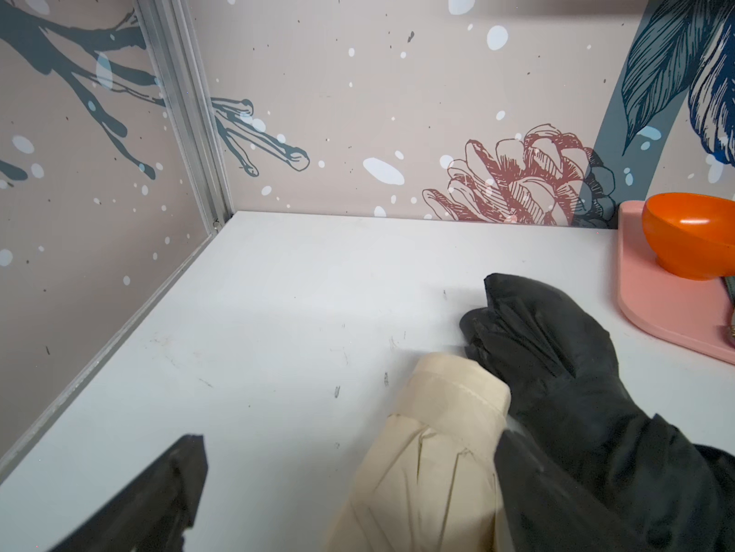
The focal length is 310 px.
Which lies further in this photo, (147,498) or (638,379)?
(638,379)

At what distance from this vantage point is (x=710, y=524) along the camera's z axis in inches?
5.35

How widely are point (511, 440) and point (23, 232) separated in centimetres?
39.0

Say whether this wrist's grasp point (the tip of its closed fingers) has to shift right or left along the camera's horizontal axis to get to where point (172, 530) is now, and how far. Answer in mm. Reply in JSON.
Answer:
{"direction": "left", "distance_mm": 45}

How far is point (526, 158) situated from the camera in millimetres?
437

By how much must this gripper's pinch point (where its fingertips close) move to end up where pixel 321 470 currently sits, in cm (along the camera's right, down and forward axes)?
(-2.4, 6.8, 10.3)

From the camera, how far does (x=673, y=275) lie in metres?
0.346

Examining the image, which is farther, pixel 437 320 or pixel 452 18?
pixel 452 18

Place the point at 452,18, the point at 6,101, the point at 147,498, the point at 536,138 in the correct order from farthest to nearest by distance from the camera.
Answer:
1. the point at 536,138
2. the point at 452,18
3. the point at 6,101
4. the point at 147,498

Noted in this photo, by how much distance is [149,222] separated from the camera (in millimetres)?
386

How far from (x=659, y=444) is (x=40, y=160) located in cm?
48.0

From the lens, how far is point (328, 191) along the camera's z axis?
1.571 feet

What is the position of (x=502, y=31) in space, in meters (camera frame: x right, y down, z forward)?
(0.158, -0.270, 0.368)

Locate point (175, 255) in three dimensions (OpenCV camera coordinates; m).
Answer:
(-0.275, -0.028, 0.427)

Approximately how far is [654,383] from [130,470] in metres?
0.380

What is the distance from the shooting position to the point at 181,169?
0.433 metres

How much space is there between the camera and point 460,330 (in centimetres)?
28.9

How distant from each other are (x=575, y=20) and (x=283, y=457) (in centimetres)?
50.9

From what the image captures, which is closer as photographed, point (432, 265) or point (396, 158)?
point (432, 265)

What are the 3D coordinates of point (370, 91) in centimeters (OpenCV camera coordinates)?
(0.3, -22.8, 40.6)

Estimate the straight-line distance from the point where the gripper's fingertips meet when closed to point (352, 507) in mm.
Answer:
81

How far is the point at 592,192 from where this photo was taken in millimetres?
455

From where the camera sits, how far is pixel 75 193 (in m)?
0.295

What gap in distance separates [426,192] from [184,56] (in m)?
0.372

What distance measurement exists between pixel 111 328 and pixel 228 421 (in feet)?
0.727

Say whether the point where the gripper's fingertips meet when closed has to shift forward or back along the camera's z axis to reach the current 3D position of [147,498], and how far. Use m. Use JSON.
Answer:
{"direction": "back", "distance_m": 0.029}

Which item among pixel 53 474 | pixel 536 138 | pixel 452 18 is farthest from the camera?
pixel 536 138
